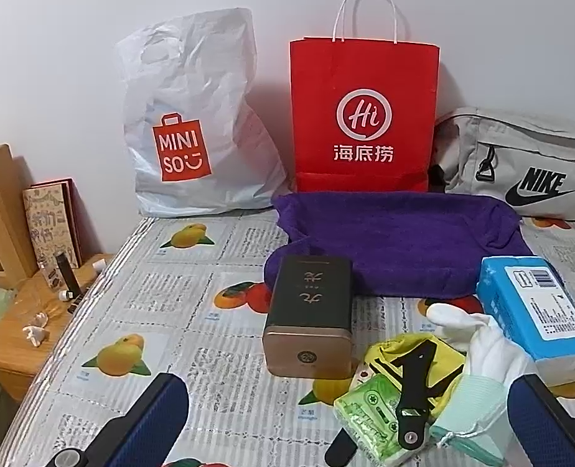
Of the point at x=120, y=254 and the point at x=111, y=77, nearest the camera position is the point at x=120, y=254.
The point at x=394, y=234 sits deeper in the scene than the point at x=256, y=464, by 27.5 cm.
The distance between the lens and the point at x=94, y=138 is 76.1 cm.
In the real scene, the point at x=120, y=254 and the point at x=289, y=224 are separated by 27.3 cm, point to point.
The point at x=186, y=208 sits 62.4 cm from the camera.
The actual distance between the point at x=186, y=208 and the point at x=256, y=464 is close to 44.0 cm.
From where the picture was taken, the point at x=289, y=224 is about 52.5 cm away.
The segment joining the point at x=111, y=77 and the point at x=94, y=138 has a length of 14.3 cm.
